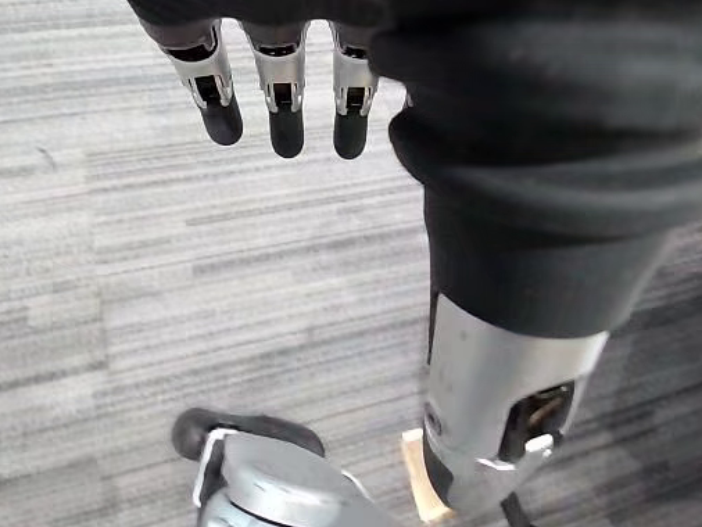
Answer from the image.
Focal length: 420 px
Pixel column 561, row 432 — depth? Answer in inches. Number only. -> 3.9
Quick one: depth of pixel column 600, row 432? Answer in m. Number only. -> 0.643
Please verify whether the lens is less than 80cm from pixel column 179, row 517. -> Yes.
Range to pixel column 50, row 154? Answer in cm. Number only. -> 56.9
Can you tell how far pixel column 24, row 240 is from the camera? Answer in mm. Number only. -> 537
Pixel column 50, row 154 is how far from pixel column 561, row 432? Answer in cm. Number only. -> 69.2
